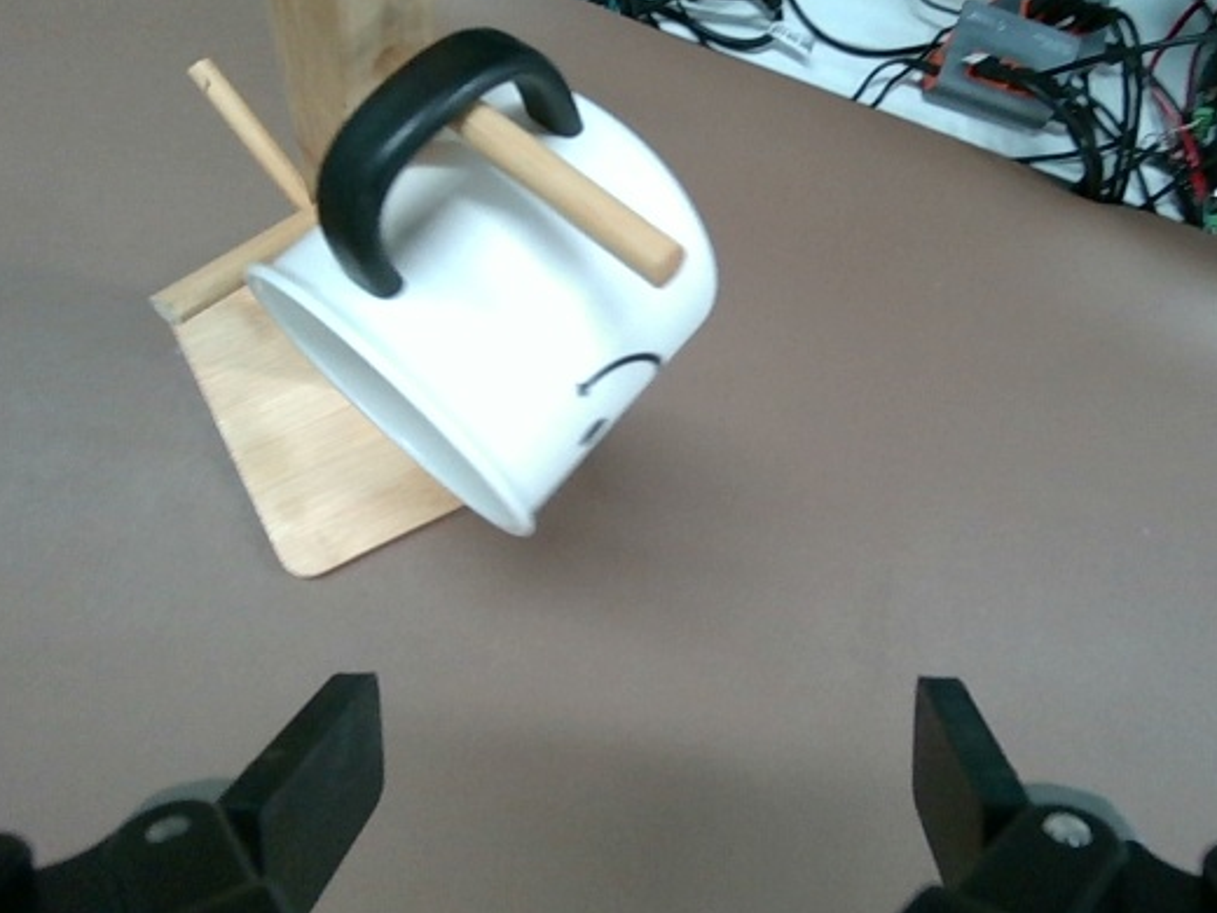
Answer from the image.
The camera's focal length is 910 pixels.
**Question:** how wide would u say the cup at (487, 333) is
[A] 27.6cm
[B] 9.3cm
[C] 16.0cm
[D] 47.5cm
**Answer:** B

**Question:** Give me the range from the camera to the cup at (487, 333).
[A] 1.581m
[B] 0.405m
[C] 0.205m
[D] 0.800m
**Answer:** C

